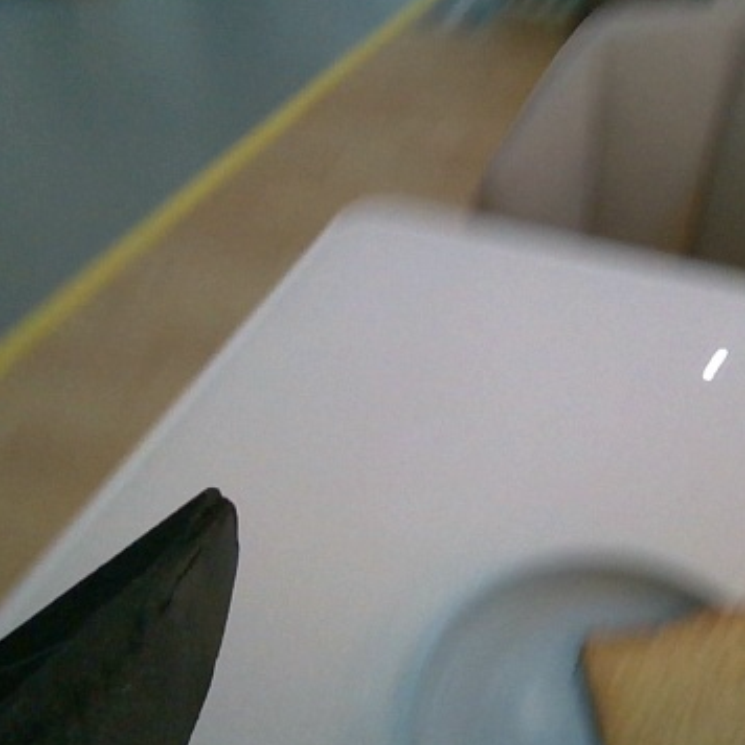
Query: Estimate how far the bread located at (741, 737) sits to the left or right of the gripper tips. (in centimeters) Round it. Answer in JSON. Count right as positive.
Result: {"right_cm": 10}
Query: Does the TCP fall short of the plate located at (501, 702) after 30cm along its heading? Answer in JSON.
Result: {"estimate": false}
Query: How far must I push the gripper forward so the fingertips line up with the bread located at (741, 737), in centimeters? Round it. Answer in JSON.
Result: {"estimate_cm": 16}
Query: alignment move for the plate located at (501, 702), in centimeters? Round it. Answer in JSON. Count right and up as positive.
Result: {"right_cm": -1, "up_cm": -29}
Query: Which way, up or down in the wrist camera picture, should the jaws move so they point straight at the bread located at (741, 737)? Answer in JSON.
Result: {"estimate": "down"}
